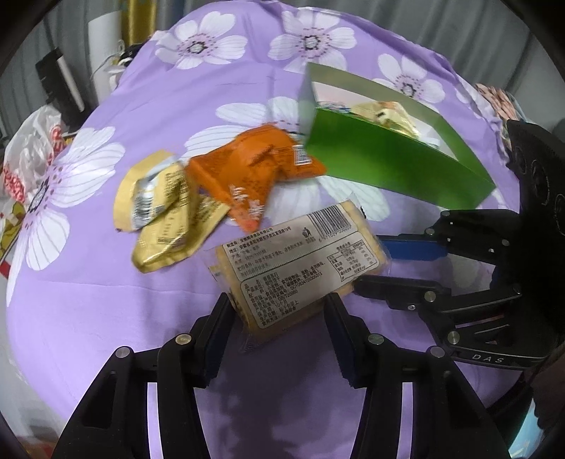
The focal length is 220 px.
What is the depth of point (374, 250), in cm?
13.4
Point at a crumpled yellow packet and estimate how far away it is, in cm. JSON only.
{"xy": [162, 212], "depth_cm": 12.0}
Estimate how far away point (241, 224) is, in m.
0.154
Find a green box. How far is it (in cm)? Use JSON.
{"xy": [388, 166], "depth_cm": 18.9}
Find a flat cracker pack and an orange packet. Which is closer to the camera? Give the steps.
Flat cracker pack: at (300, 258), depth ≈ 11.9 cm
Orange packet: at (254, 170), depth ≈ 14.2 cm
Depths: 11.9 < 14.2
Answer: flat cracker pack
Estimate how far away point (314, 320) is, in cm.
12.9
